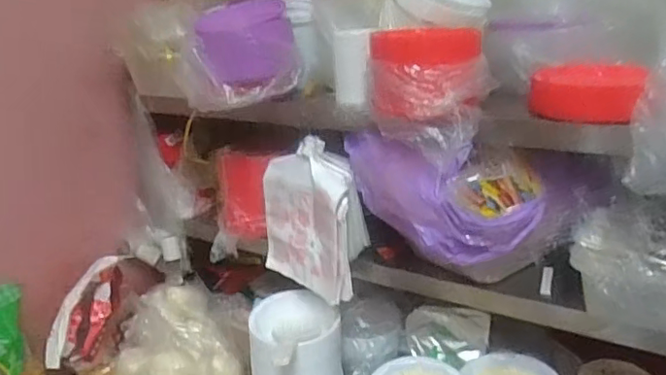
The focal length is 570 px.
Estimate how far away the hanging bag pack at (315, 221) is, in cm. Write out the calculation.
Endpoints: (315, 135), (321, 297)
Actual span ≈ 29.7 cm
Apparent span = sqrt((321 - 315)^2 + (297 - 135)^2) = 162 px
Depth = focal length * actual span / apparent span = 570 * 29.7 / 162 = 104.5 cm
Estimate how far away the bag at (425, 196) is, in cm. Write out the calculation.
Endpoints: (344, 142), (540, 221)
Actual span ≈ 33.2 cm
Apparent span = sqrt((540 - 344)^2 + (221 - 142)^2) = 211 px
Depth = focal length * actual span / apparent span = 570 * 33.2 / 211 = 89.7 cm
